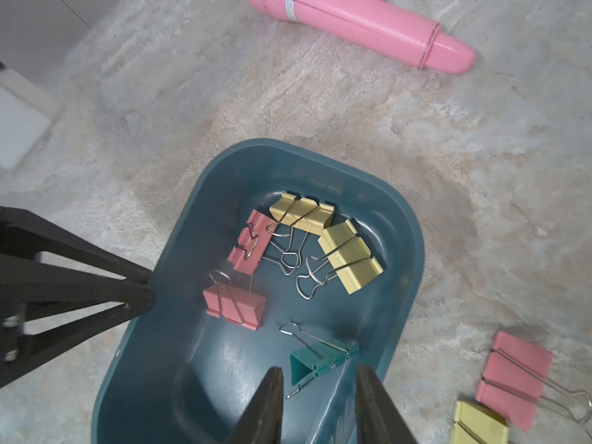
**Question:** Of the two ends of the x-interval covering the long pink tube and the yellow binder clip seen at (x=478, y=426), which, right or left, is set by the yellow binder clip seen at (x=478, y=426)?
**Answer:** right

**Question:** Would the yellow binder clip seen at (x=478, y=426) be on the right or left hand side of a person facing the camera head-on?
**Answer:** left

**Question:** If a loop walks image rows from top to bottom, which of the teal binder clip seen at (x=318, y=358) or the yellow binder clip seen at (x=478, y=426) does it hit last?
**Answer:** the yellow binder clip

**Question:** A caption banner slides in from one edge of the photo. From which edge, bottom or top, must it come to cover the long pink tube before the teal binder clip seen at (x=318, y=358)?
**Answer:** top

